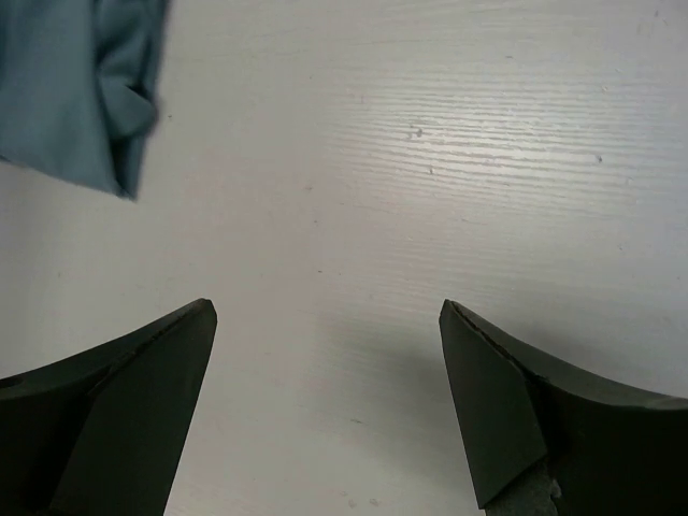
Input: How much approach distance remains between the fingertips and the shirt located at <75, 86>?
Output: The shirt located at <75, 86>: 7.7 inches.
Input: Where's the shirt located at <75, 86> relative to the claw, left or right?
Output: Left!
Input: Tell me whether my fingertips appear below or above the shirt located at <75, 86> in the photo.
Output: The fingertips appear below the shirt located at <75, 86> in the photo.
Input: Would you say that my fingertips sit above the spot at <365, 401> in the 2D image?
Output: Yes.
